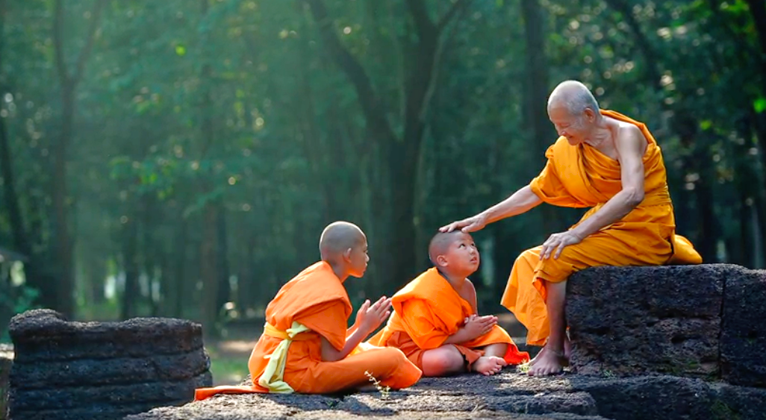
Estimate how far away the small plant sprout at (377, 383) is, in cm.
1185.2
